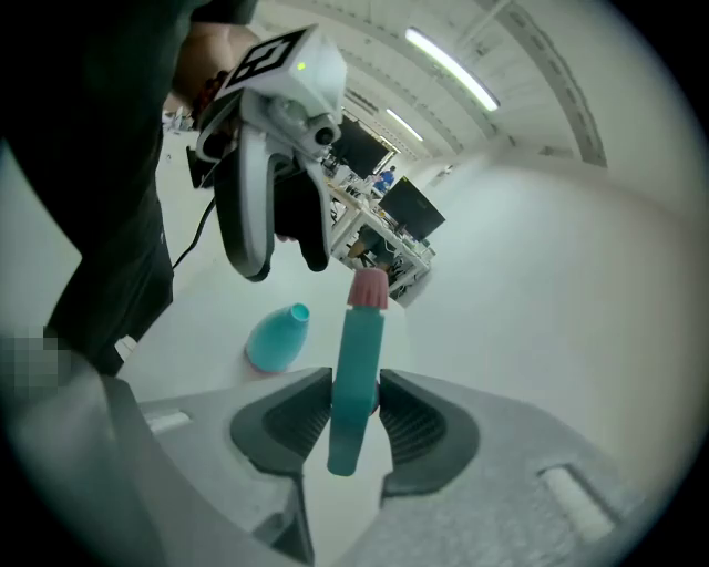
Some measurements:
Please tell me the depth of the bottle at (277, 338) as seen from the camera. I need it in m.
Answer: 0.182 meters.
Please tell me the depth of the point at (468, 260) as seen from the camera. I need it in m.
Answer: 1.302 meters.
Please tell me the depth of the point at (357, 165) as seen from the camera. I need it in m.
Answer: 1.285 meters.
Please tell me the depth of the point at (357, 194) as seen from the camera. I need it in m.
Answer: 1.253 meters.
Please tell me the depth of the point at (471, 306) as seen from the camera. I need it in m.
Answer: 1.062 meters.
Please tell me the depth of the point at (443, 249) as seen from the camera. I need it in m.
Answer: 1.657 meters.
